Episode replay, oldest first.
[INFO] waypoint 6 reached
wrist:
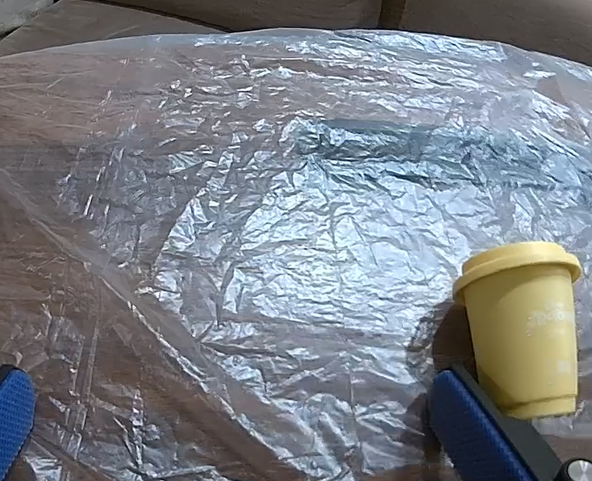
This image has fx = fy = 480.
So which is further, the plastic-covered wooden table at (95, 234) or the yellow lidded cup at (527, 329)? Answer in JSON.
{"value": "plastic-covered wooden table"}
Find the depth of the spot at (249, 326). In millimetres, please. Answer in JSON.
{"value_mm": 116}
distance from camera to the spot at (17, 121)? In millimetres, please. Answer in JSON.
{"value_mm": 150}
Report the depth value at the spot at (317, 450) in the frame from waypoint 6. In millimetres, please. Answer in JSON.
{"value_mm": 100}
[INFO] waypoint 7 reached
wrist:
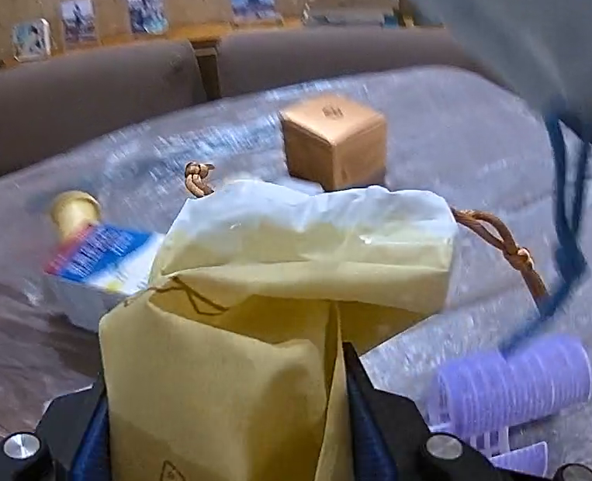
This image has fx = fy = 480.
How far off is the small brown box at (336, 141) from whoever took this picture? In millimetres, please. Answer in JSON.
{"value_mm": 310}
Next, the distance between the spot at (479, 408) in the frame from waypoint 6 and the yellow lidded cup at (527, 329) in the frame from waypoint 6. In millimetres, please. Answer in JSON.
{"value_mm": 21}
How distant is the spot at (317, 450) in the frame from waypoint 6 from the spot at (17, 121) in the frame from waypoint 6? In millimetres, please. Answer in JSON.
{"value_mm": 149}
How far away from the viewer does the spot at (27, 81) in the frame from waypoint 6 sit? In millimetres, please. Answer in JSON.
{"value_mm": 164}
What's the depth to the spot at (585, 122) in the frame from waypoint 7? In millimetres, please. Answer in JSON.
{"value_mm": 84}
